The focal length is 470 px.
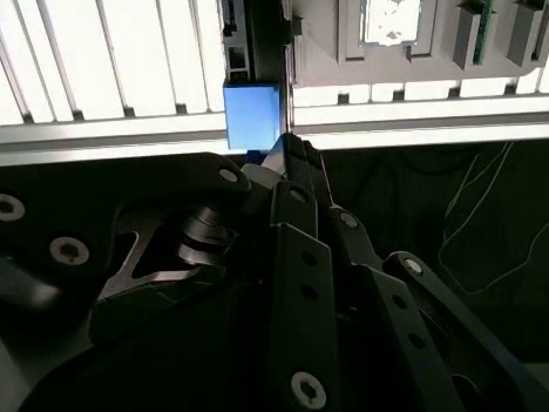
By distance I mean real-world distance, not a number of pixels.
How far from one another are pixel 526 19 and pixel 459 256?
135.0 centimetres

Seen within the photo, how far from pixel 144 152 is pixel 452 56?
235 mm

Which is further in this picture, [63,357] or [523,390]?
[523,390]

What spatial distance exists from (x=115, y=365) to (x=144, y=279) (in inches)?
1.57

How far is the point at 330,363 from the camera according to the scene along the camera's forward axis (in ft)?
0.237

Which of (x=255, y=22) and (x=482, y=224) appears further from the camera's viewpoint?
(x=482, y=224)

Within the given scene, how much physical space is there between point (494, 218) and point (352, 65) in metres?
1.306

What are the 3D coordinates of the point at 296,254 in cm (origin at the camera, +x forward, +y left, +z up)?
(9.4, -0.4, -1.0)

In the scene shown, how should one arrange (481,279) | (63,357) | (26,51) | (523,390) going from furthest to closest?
1. (481,279)
2. (26,51)
3. (523,390)
4. (63,357)

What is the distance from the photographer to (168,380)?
6.6cm

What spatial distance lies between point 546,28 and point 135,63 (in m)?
0.266

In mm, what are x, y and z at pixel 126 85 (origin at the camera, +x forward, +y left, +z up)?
(333, 108, 88)

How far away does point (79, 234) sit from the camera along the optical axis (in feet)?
0.245

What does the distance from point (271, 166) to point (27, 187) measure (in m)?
0.086

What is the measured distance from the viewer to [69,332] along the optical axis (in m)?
0.073

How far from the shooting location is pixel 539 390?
0.313ft

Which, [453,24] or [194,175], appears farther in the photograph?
[453,24]

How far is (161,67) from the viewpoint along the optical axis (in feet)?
1.067

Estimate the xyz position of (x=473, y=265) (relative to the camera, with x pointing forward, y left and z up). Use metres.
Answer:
(1.550, -0.657, -0.198)

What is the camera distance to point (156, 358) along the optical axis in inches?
2.66

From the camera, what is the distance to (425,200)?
4.596ft

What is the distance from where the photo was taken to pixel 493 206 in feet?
4.661

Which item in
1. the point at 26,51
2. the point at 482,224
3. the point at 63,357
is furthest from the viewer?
the point at 482,224
